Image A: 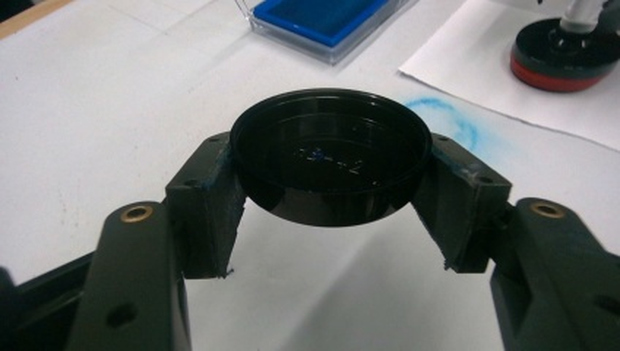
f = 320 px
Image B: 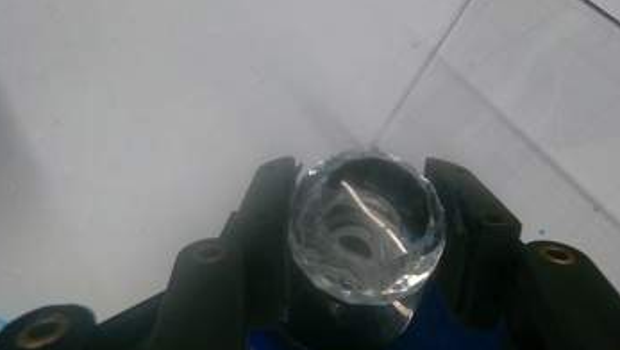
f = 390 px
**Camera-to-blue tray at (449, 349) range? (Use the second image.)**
129 mm.

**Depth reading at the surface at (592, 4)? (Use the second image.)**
232 mm.

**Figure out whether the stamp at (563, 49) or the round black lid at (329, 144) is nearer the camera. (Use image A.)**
The round black lid.

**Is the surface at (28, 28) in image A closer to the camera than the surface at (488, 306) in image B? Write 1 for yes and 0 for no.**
0

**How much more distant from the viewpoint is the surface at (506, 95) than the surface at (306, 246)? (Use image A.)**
36 mm.

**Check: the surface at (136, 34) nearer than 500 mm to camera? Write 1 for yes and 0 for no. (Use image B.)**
1

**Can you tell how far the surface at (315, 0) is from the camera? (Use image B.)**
225 mm.

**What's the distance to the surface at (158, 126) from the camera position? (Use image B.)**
183 mm.

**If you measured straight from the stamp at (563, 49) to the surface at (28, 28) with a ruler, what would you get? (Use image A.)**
452 mm.

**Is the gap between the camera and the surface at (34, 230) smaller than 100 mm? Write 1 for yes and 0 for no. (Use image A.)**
0

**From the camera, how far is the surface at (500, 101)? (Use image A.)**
187 mm.

